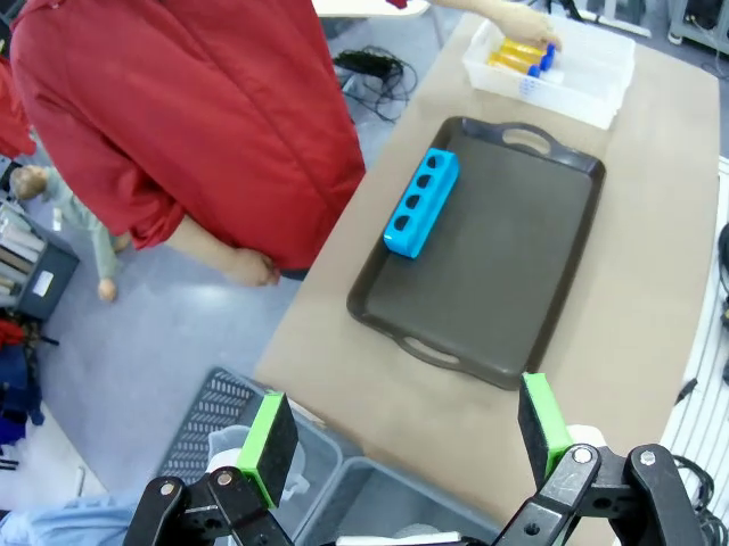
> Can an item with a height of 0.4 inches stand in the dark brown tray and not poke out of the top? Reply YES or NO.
YES.
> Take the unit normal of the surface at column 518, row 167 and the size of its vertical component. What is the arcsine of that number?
88°.
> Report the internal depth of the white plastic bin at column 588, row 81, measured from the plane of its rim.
2.8 inches.
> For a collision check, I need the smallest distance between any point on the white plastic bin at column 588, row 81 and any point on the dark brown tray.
1.7 inches.
